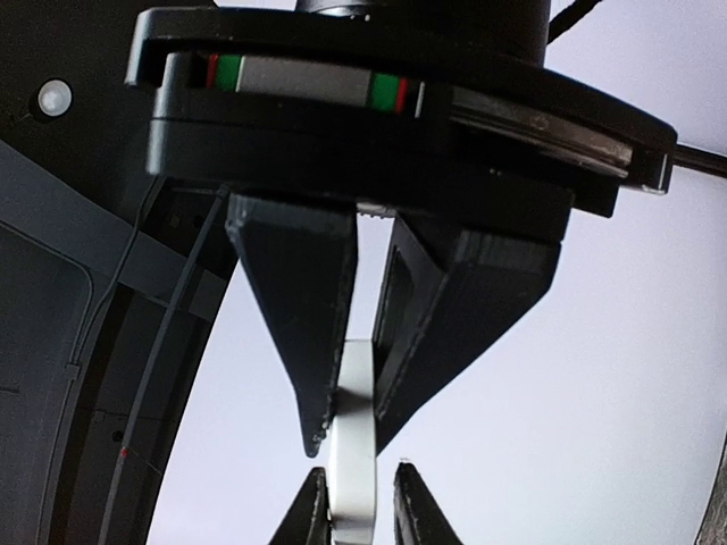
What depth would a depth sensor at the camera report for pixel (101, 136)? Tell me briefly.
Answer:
The camera is 1.70 meters from pixel (101, 136).
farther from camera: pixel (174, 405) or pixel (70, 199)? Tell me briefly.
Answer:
Pixel (174, 405) is further.
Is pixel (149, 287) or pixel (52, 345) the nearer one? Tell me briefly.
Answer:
Should be pixel (52, 345).
